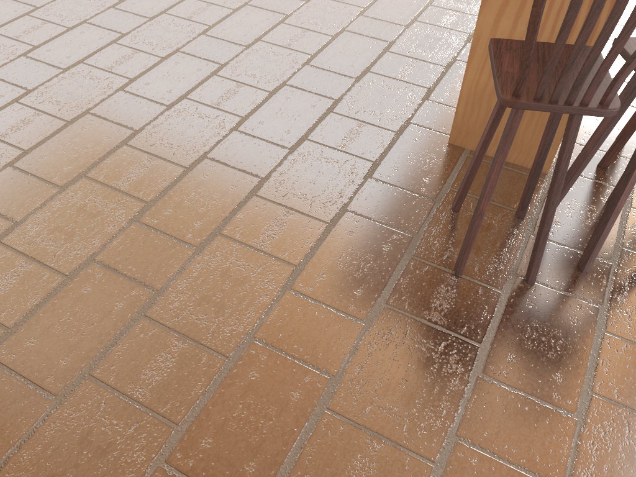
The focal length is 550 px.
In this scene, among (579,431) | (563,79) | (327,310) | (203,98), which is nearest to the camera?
(563,79)

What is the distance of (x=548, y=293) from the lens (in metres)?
2.31

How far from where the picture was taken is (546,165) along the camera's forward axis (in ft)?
9.22

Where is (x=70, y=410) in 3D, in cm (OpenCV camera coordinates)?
(-86, 60, 191)

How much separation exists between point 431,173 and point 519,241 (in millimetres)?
575

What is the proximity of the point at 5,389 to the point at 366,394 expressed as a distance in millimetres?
1288

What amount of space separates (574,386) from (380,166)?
1.39 metres

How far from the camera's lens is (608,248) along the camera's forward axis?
8.16 ft

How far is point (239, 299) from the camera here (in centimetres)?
226

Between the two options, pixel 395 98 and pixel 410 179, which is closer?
pixel 410 179

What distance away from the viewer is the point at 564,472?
1798mm

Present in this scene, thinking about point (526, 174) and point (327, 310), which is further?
point (526, 174)

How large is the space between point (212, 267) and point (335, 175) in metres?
0.82

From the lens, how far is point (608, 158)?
2.84 meters

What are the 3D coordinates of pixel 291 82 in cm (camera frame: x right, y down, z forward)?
(-16, -96, 340)

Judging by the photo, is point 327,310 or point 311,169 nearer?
point 327,310

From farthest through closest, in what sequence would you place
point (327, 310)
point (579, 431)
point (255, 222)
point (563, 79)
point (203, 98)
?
point (203, 98) > point (255, 222) > point (327, 310) > point (579, 431) > point (563, 79)

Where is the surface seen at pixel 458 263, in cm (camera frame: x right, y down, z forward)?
(59, 11, 232)

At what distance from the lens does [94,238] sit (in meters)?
2.47

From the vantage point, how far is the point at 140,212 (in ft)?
8.50

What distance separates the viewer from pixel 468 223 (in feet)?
8.47

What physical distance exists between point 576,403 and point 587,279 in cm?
61

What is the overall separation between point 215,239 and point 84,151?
988 millimetres
